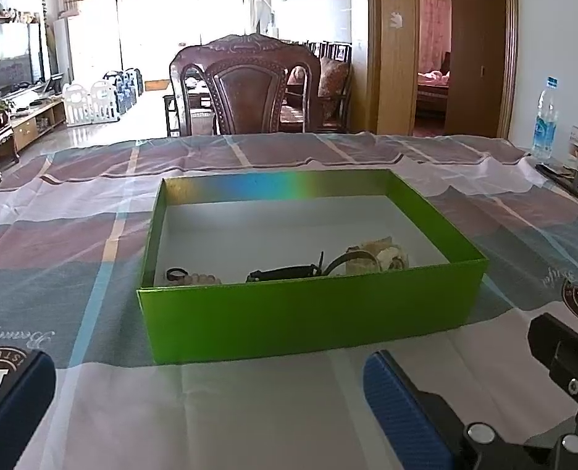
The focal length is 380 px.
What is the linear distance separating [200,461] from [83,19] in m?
6.101

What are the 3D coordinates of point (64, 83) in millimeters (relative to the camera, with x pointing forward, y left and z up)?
(4503, 3146, 2280)

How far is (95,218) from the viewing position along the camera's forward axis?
1.510 ft

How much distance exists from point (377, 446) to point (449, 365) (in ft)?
0.335

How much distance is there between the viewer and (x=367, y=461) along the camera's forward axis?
0.209m

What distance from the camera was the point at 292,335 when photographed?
27.3cm

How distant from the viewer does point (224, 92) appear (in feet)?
3.439

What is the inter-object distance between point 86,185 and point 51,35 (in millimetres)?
5594

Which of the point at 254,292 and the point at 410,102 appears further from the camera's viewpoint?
the point at 410,102

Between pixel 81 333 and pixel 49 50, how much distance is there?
582.9 cm

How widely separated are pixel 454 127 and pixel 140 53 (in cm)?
439.6

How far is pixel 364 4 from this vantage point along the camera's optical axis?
2.060m

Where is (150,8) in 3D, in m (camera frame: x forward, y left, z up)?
(4.596, 1.854, 3.373)

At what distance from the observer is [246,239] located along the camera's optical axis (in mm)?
423

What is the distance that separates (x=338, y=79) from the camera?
2577 millimetres

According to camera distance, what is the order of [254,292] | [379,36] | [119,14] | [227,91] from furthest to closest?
1. [119,14]
2. [379,36]
3. [227,91]
4. [254,292]

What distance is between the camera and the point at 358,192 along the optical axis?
457 mm

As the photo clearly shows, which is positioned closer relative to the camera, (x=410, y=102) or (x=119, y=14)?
(x=410, y=102)

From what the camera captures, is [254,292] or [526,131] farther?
[526,131]

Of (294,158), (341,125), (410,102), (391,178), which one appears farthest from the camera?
(341,125)

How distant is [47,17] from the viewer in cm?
405.6

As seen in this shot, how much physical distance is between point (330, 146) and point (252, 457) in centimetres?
66.9

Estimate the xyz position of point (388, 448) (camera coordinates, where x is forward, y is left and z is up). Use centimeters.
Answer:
(21.7, -7.2, -13.7)
